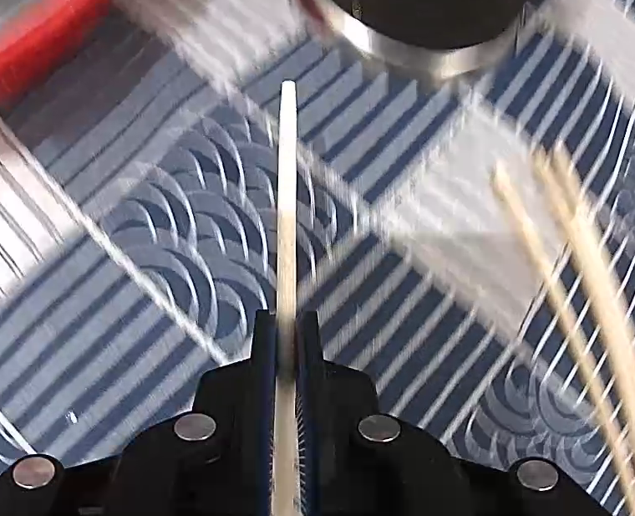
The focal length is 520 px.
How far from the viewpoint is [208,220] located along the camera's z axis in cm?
18.7

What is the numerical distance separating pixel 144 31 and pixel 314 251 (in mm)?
120

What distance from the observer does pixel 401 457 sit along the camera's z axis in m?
0.074

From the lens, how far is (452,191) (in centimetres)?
20.7

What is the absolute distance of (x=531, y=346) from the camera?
0.199 metres

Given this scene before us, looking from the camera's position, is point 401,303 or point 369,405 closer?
point 369,405

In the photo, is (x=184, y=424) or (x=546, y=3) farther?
(x=546, y=3)

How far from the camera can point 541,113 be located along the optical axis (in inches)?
8.89

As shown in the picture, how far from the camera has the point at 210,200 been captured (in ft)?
0.618

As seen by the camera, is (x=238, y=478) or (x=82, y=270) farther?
(x=82, y=270)

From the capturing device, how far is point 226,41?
20.4cm

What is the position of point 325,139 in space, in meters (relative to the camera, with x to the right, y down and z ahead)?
(0.003, -0.047, 0.202)

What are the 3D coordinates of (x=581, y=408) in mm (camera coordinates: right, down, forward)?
(115, 68, 197)

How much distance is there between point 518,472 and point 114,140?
17.9 cm

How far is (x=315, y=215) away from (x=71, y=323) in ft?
0.327

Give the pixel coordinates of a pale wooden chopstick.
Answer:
(285, 191)

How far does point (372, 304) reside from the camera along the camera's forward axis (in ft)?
0.627

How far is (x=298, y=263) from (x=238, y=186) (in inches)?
1.45
